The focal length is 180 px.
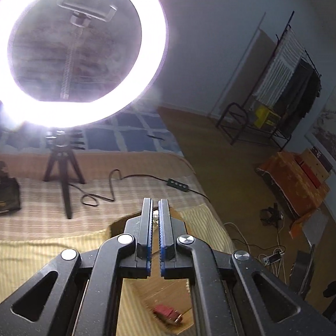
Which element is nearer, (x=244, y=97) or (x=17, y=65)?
(x=17, y=65)

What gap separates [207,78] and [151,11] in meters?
1.830

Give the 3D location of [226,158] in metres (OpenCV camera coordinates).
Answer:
(0.542, -0.079, 1.591)

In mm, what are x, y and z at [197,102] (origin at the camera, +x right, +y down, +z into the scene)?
(348, -757, 1978)

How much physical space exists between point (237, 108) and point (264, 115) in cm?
37.9

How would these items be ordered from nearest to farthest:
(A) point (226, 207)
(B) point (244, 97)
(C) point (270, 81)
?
(A) point (226, 207) < (C) point (270, 81) < (B) point (244, 97)

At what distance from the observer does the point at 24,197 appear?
12.76 inches

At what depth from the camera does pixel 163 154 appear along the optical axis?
0.671 meters

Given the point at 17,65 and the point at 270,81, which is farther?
the point at 270,81

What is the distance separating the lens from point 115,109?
10.64 inches

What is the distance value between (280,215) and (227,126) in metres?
1.277

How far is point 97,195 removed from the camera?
1.412ft

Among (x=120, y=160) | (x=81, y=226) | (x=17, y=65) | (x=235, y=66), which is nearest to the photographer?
(x=17, y=65)

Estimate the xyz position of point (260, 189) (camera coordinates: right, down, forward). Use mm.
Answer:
(834, 202, 1467)

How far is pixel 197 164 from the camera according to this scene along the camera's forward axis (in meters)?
1.348

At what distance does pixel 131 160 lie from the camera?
574 millimetres

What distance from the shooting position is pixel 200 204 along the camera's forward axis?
55.6cm

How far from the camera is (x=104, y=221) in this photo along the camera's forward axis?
39.2 centimetres

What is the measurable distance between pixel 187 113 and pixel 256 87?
844 millimetres

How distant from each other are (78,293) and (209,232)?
0.476 m

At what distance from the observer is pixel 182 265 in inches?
2.67

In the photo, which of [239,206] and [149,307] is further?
[239,206]

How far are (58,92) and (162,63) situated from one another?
0.528 ft
